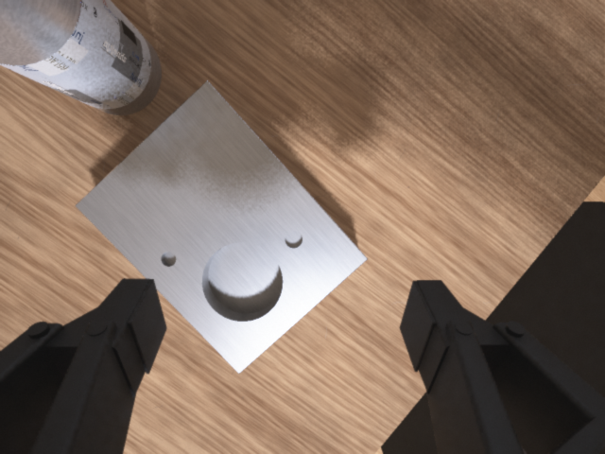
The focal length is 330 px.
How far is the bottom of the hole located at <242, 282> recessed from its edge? around 1.4 cm
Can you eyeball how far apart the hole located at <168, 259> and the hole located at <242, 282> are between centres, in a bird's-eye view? around 4.3 cm
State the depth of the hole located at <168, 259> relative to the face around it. around 0.5 cm
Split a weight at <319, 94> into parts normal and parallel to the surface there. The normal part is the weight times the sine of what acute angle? around 90°
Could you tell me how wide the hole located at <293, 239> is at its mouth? around 1.0 cm
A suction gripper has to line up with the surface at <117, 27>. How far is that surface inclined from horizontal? around 90°
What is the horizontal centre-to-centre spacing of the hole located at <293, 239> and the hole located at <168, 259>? around 7.1 cm
